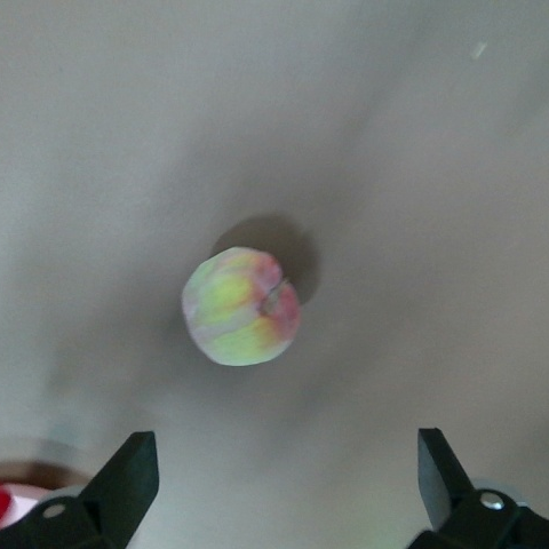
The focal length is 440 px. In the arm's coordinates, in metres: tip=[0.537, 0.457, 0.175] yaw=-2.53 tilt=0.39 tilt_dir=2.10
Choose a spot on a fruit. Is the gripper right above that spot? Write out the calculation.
Fruit: pixel (241, 305)
Spot straight below the gripper: (306, 246)
Offset right in the picture: about -0.035 m
Offset up in the picture: about -0.008 m
Picture right, in the arm's axes = (cos(yaw), sin(yaw)) = (cos(-2.53), sin(-2.53)) = (-0.819, -0.574)
Picture up, in the arm's axes = (-sin(yaw), cos(yaw)) = (0.574, -0.819)
Move = offset right * picture right + offset up * picture up = -0.035 * (-0.819, -0.574) + (-0.008) * (0.574, -0.819) = (0.024, 0.027) m
Goal = tip + move = (0.537, 0.457) + (0.024, 0.027) = (0.561, 0.484) m
Distance to move = sqrt(0.024^2 + 0.027^2) = 0.036 m
Lined up (within 0.02 m)? 0.036 >= 0.02, so no
